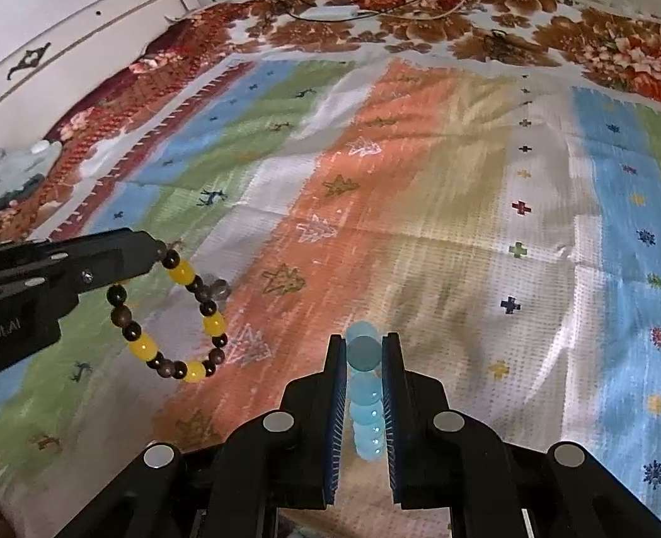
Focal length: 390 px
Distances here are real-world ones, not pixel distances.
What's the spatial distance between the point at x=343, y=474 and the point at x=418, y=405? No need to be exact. Approximately 170 mm.
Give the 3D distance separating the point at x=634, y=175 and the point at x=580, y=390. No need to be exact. Approximately 297 mm.
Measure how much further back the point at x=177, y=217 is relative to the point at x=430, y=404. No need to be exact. Approximately 332 mm.
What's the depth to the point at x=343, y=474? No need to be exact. Approximately 225 mm.
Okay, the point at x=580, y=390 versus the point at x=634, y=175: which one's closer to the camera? The point at x=580, y=390.
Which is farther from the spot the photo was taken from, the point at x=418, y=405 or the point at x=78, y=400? The point at x=78, y=400.
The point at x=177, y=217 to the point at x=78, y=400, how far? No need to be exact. Approximately 231 mm.
